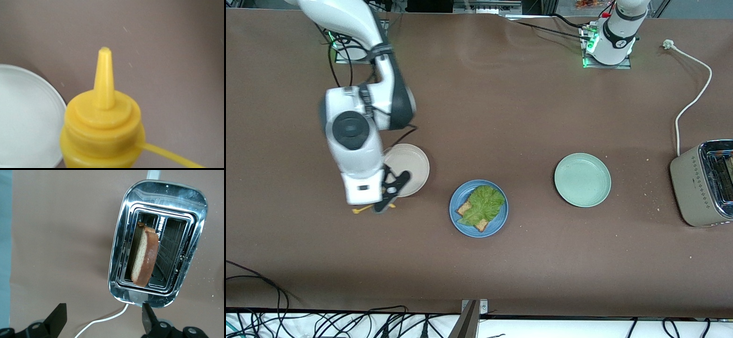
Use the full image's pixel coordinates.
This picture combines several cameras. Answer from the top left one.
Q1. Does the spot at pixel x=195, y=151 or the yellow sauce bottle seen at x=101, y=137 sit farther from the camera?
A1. The spot at pixel x=195, y=151 lies farther out.

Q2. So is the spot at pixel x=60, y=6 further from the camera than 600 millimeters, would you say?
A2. no

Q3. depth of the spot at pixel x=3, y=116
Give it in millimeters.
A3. Somewhere near 347 millimeters.

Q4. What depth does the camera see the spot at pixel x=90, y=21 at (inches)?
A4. That's 13 inches.

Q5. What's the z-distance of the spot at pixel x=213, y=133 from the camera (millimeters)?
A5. Somewhere near 430 millimeters.

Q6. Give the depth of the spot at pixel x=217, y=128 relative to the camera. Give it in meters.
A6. Roughly 0.43 meters from the viewpoint.

